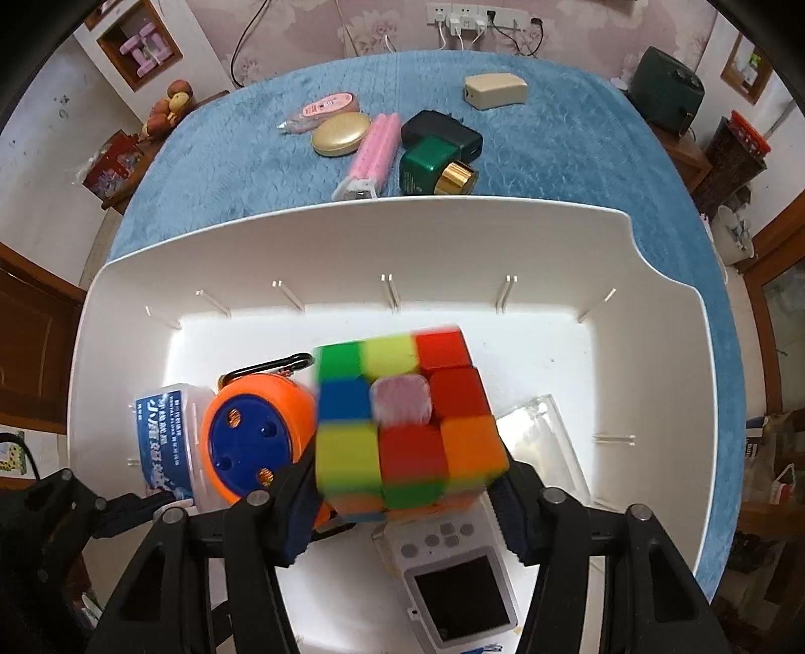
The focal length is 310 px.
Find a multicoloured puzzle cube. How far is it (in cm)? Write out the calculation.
Location: (406, 436)
Edges: (316, 438), (491, 413)
Span in the image = sqrt((491 - 316)^2 + (438 - 413)^2) = 177 px
Physical span: about 5.1 cm
Distance = focal length * physical span / span in the image = 310 * 5.1 / 177 = 8.9 cm
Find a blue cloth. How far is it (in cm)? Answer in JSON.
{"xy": [577, 144], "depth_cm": 19.5}
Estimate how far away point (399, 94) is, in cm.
22.7
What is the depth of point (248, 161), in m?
0.23
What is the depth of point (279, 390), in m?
0.14
